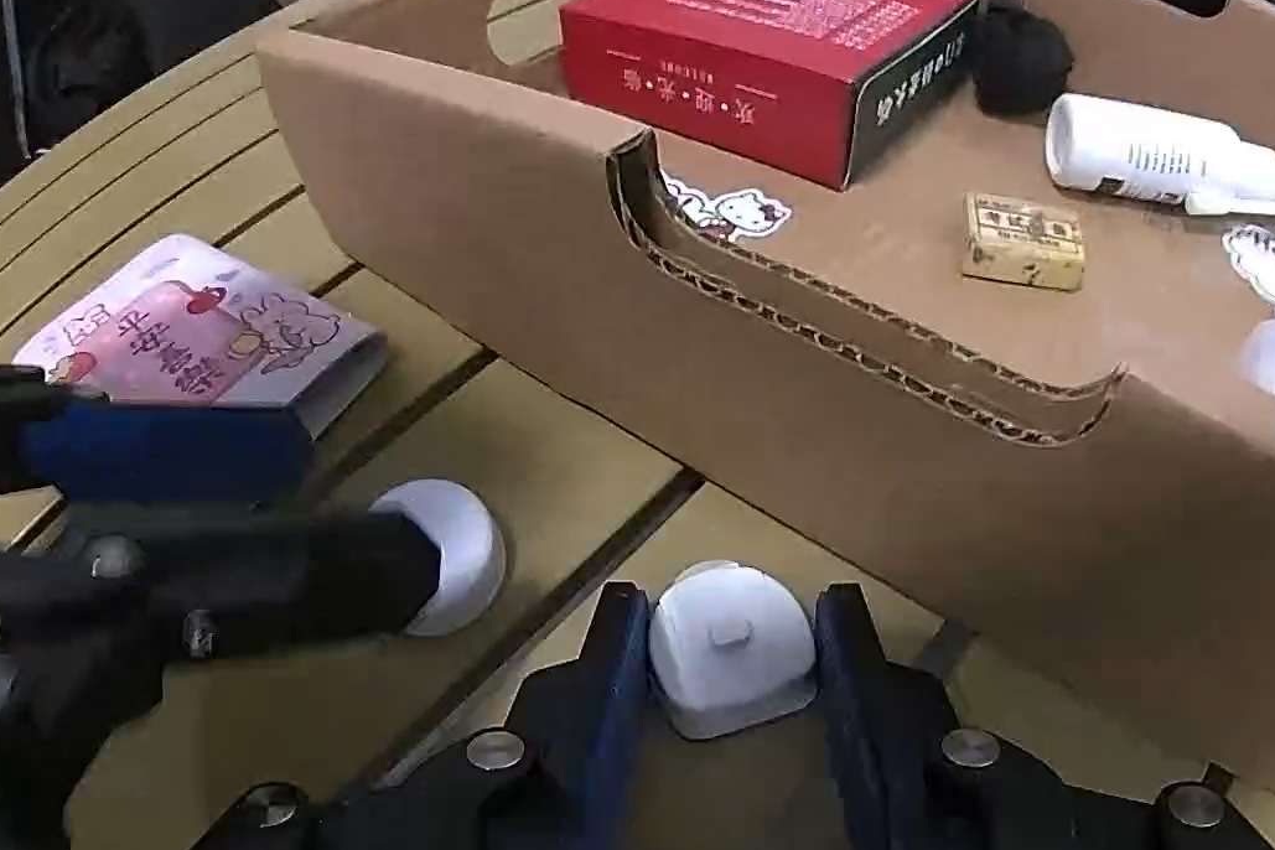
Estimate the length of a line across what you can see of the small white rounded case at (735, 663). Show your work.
True size ≈ 2.7 cm
Opposite edges: (711, 562), (750, 726)
Size in pixels = √((750 - 711)² + (726 - 562)²) = 169 px
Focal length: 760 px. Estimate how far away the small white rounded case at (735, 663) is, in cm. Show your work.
Depth = focal length × true size / size in pixels = 760 × 2.7 / 169 = 12.1 cm
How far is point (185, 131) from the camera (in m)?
0.257
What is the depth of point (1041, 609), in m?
0.105
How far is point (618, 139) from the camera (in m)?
0.095
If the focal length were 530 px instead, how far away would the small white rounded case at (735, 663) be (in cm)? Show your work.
Depth = focal length × true size / size in pixels = 530 × 2.7 / 169 = 8.5 cm
